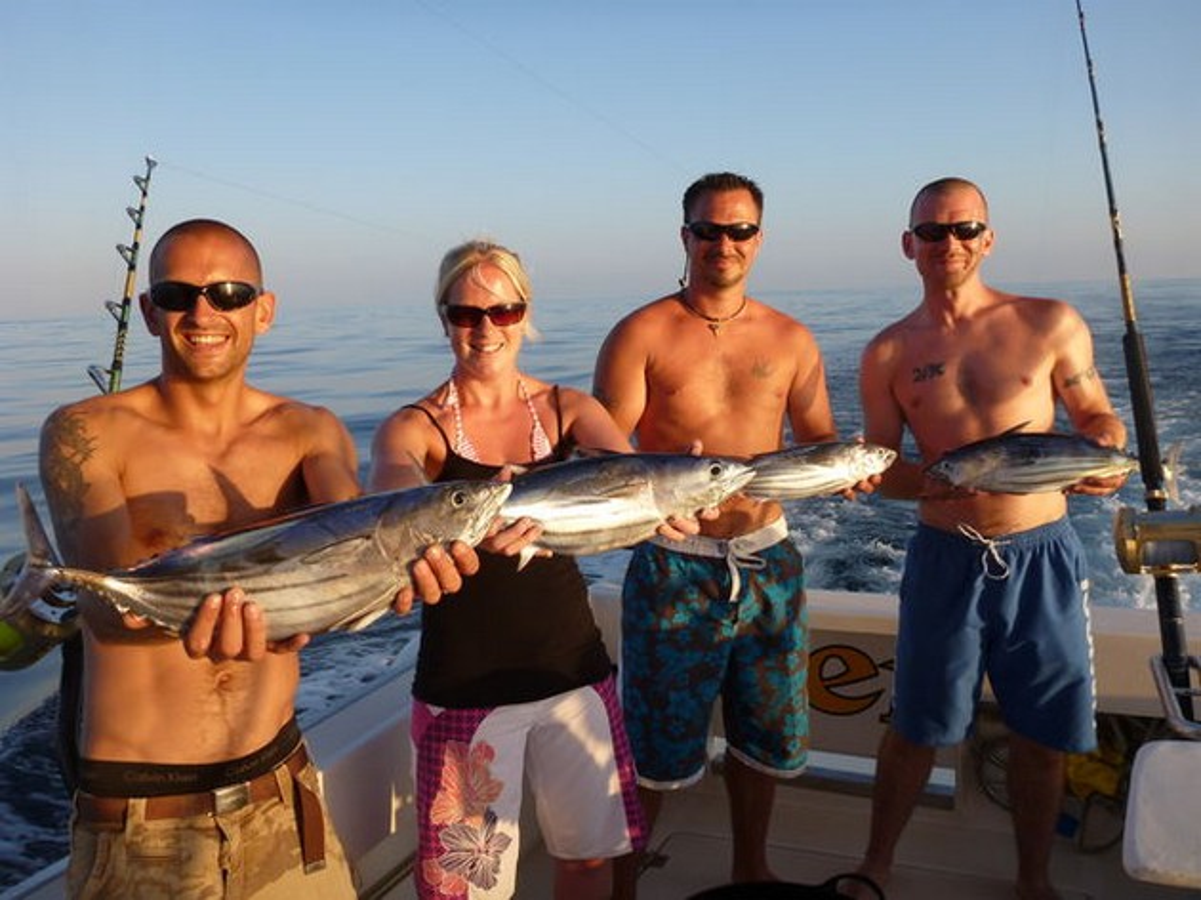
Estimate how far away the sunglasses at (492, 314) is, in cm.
175.3
